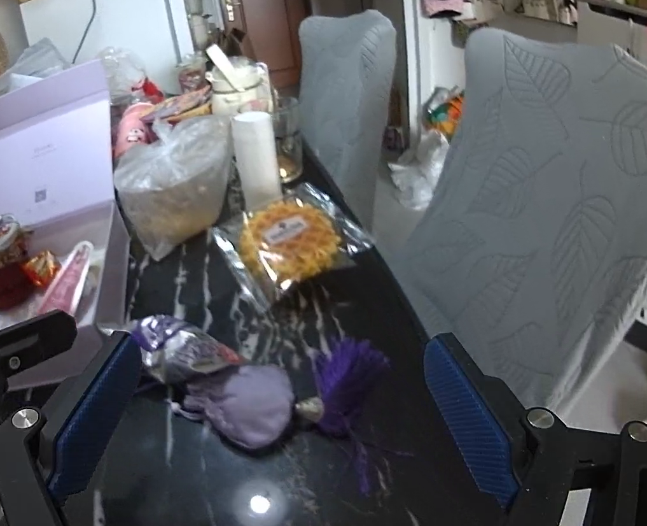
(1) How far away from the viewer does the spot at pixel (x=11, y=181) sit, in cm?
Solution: Estimated at 42.8 cm.
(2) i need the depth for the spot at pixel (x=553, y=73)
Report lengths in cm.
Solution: 42.5 cm, roughly.
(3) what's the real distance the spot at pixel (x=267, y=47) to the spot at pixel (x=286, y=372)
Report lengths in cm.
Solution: It comes to 398.7 cm.
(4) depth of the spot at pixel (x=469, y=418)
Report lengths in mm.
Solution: About 88 mm from the camera.
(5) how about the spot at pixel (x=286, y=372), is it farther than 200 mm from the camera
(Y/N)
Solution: Y
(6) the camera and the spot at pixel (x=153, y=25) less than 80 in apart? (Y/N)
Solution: Y
